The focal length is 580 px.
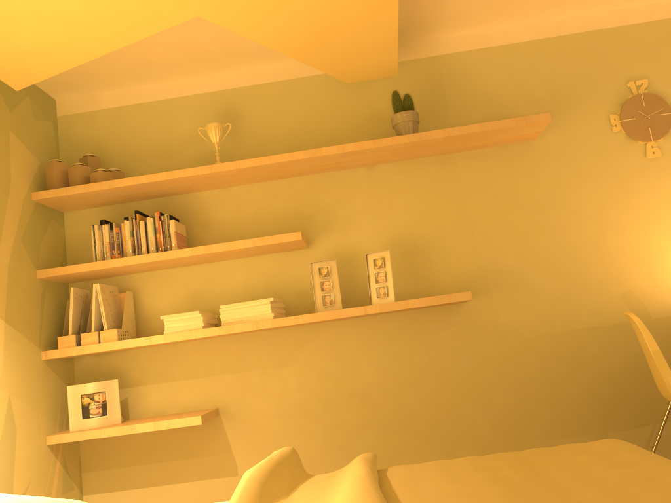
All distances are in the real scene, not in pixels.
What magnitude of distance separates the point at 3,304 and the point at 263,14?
5.56 ft

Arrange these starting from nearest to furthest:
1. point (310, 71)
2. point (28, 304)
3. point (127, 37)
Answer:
1. point (127, 37)
2. point (28, 304)
3. point (310, 71)

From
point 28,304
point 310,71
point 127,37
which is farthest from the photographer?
point 310,71

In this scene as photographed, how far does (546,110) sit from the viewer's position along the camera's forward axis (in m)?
3.12

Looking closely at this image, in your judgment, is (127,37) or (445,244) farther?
(445,244)

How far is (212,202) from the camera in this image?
10.4 feet

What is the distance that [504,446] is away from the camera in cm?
289

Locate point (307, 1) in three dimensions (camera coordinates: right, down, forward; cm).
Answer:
(-11, -98, 228)

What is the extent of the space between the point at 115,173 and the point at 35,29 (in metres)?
0.98

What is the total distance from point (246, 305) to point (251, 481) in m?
1.37

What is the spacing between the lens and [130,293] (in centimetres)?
306

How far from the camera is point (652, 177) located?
9.95 ft

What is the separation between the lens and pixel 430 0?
2845 millimetres

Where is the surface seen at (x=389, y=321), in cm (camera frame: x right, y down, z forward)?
(28, 36, 302)

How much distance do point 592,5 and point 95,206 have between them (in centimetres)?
289

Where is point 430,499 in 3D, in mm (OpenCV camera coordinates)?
(232, 607, 1423)

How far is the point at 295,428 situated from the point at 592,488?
187cm

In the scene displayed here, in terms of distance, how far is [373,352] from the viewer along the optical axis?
3.00m

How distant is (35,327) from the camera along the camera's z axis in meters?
2.80

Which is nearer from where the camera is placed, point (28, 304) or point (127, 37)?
point (127, 37)

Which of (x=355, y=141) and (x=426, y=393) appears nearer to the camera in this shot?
(x=426, y=393)

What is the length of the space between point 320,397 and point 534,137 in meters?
1.75

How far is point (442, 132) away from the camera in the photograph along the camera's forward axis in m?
2.83
